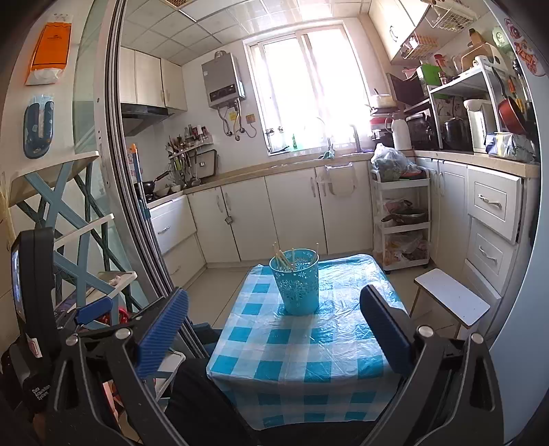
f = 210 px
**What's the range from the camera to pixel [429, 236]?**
112.2 cm

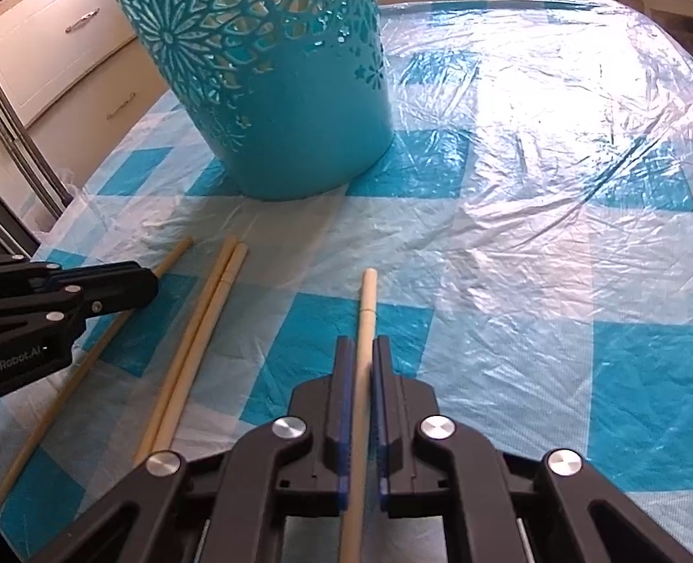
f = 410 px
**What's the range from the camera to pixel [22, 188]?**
79.0 cm

